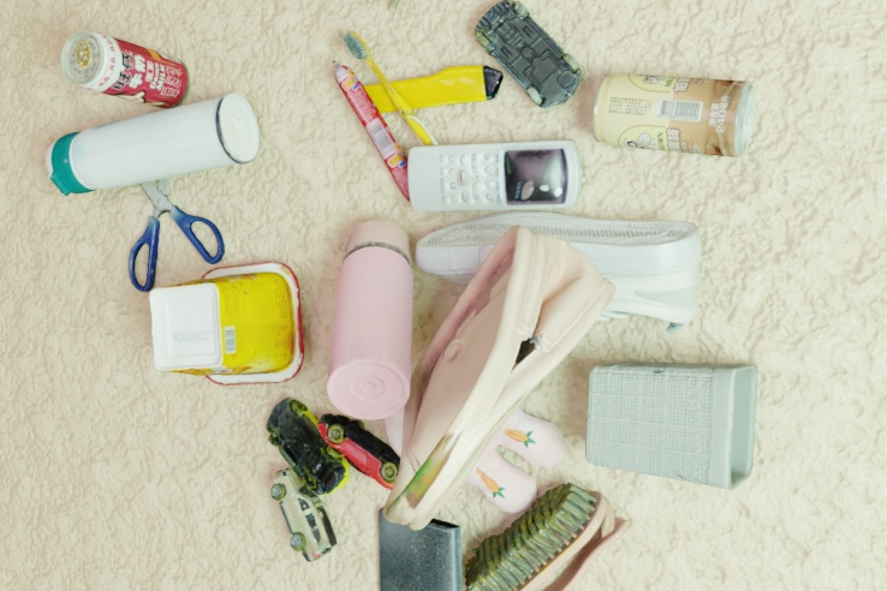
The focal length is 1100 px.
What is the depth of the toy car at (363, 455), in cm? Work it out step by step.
Edges: (322, 415), (395, 478)
Physical span across the line of sight ≈ 8.8 cm
Apparent span = √((395 - 322)² + (478 - 415)²) = 96 px
Distance = focal length · physical span / apparent span = 1100 · 8.8 / 96 = 100.8 cm
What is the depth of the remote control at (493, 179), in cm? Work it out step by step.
Edges: (408, 179), (581, 173)
Physical span across the line of sight ≈ 14.8 cm
Apparent span = √((581 - 408)² + (179 - 173)²) = 173 px
Distance = focal length · physical span / apparent span = 1100 · 14.8 / 173 = 94.1 cm
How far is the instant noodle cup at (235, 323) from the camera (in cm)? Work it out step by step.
Edges: (150, 322), (301, 322)
Physical span across the line of sight ≈ 14.0 cm
Apparent span = 301 - 150 = 151 px
Distance = focal length · physical span / apparent span = 1100 · 14.0 / 151 = 102.0 cm
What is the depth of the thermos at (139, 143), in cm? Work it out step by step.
Edges: (48, 167), (258, 124)
Physical span across the line of sight ≈ 21.1 cm
Apparent span = √((258 - 48)² + (167 - 124)²) = 214 px
Distance = focal length · physical span / apparent span = 1100 · 21.1 / 214 = 108.5 cm
